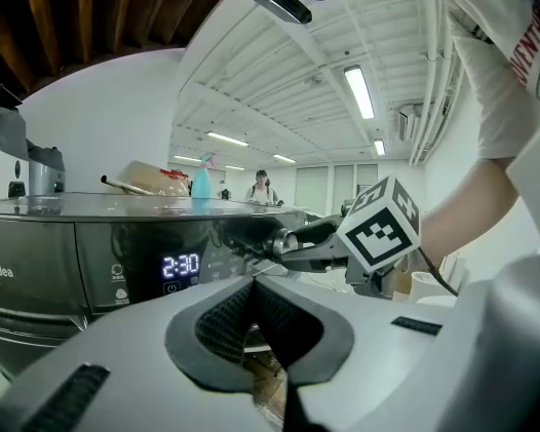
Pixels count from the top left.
* **point-to-point distance the spot at pixel (381, 130)–the spot at pixel (346, 222) (meters):** 4.27
* **lit display (x, y):** (180, 267)
